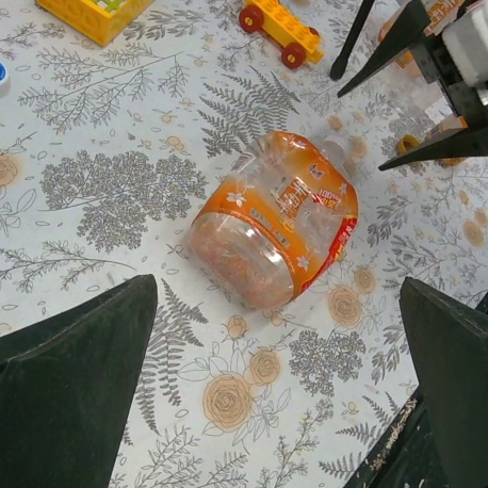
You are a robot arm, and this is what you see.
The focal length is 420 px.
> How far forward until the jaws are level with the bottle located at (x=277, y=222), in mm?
125
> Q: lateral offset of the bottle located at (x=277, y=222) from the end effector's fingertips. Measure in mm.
3 to the left
